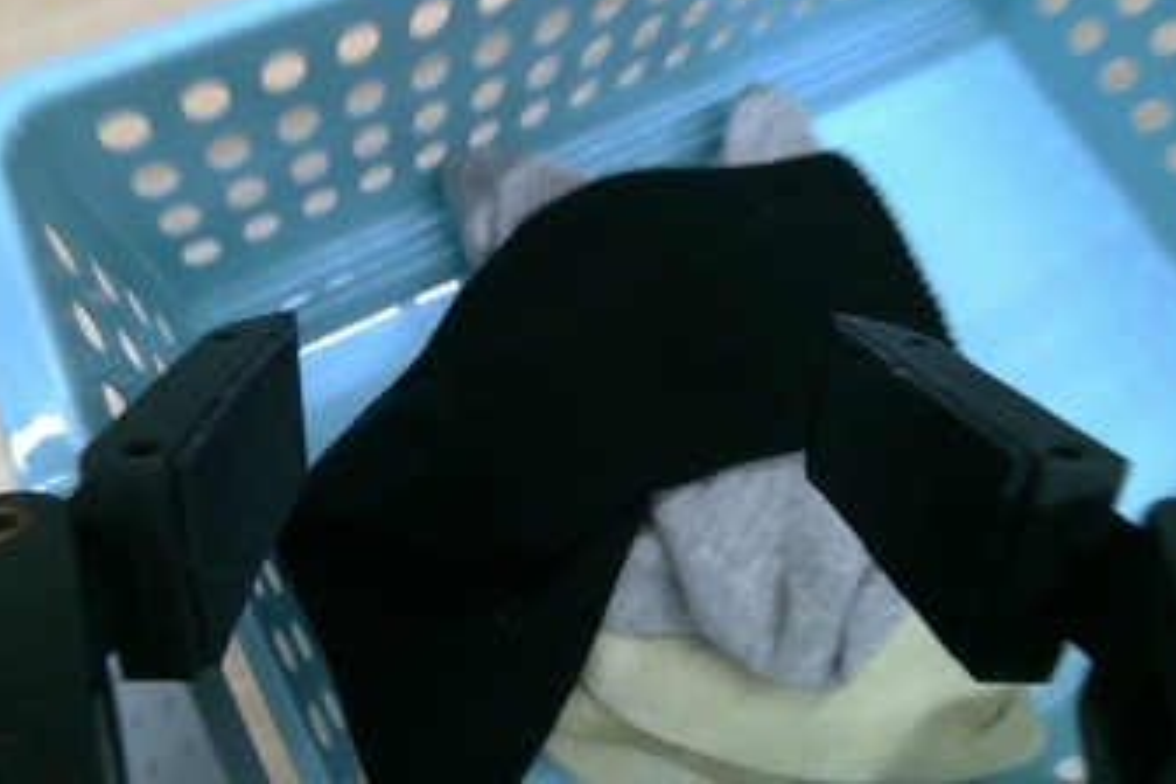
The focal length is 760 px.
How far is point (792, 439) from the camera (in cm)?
16.2
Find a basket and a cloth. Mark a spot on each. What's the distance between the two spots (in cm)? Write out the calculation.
Basket: pixel (190, 183), depth ≈ 15.5 cm
Cloth: pixel (614, 372), depth ≈ 16.6 cm
Gap in the image plane ≈ 9.6 cm
Depth gap = 16.6 - 15.5 = 1.1 cm
Straight-line distance = sqrt(gap in the image plane^2 + depth gap^2) = sqrt(9.6^2 + 1.1^2) = 9.7 cm
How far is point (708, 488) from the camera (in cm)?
16.3
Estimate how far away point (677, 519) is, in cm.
16.2
